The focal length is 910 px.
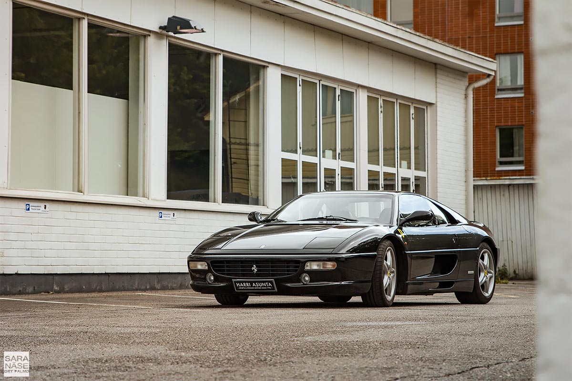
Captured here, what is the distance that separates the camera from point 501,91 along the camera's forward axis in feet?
144

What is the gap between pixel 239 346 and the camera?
5.13 m

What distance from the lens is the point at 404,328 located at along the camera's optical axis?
644cm

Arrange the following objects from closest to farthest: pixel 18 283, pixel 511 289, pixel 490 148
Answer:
pixel 18 283 < pixel 511 289 < pixel 490 148

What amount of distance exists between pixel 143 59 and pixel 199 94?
1.57 metres

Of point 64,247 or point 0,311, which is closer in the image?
point 0,311

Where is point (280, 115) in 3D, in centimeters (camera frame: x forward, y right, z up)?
(1870, -10, 156)

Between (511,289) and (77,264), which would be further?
(511,289)

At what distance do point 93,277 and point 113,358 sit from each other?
376 inches

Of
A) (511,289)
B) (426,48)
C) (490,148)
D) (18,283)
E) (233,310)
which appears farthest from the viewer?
(490,148)

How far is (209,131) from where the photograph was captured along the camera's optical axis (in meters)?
16.8

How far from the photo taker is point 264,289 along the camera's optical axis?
9.00m

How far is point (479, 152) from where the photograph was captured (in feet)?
144

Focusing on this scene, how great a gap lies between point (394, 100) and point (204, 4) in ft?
25.5

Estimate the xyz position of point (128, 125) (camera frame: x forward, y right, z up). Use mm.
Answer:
(15117, -2624, 1084)

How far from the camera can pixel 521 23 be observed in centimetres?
4316

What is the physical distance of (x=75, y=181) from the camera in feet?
45.3

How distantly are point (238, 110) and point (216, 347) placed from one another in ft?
41.9

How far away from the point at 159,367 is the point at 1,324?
129 inches

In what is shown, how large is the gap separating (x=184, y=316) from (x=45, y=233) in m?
5.87

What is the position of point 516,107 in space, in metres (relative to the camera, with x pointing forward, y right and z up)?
(43.41, 11.05, 3.96)

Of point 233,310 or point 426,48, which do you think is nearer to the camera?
point 233,310

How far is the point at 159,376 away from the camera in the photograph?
390 centimetres
